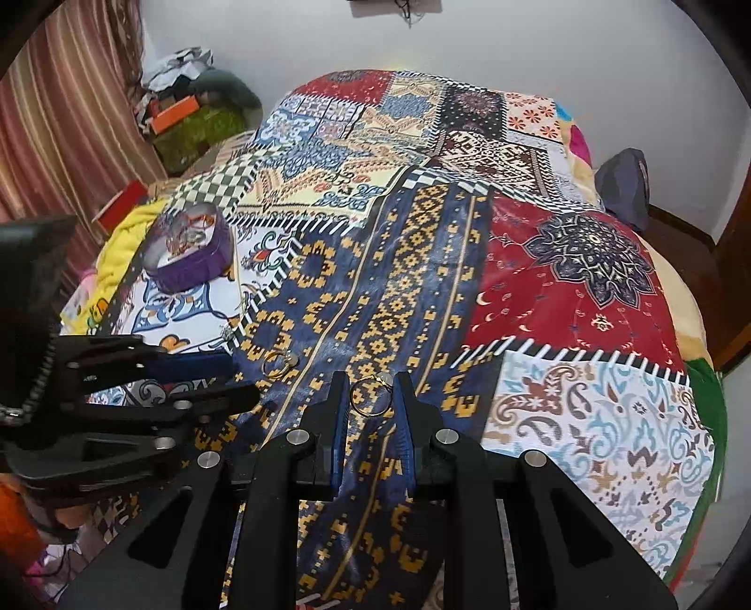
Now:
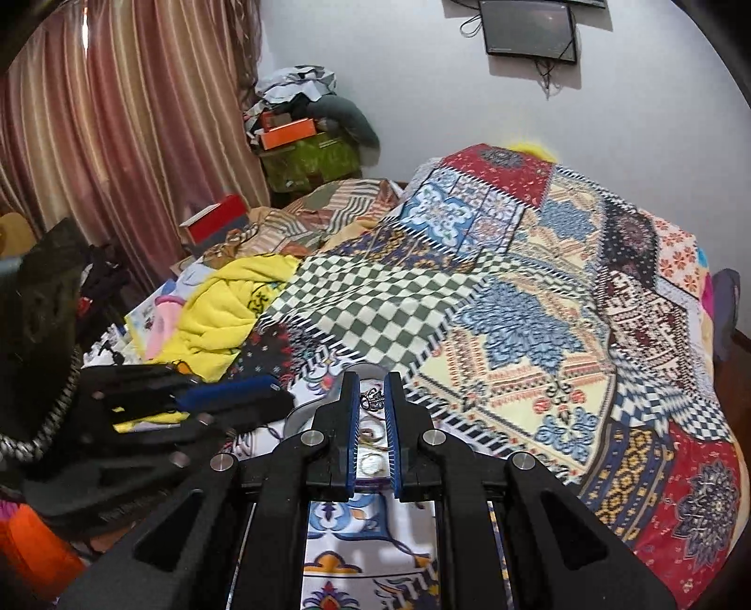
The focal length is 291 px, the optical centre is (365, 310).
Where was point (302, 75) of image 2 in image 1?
[180, 59]
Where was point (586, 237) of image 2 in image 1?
[424, 113]
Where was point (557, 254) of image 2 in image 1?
[393, 130]
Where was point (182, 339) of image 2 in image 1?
[99, 287]
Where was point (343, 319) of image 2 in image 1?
[189, 195]
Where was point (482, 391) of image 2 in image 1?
[276, 194]
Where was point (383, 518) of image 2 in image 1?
[205, 296]
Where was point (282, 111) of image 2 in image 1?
[167, 95]
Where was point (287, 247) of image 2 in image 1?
hidden
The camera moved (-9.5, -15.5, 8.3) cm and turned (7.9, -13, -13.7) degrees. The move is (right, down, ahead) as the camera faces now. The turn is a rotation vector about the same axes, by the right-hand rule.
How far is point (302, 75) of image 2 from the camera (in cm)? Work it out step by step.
Same point in image 1: (180, 59)
Lens distortion: too large to triangulate
Depth by eye ≈ 114.7 cm
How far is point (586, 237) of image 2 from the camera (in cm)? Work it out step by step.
Same point in image 1: (424, 113)
Lens distortion: too large to triangulate
Depth by eye ≈ 42.2 cm
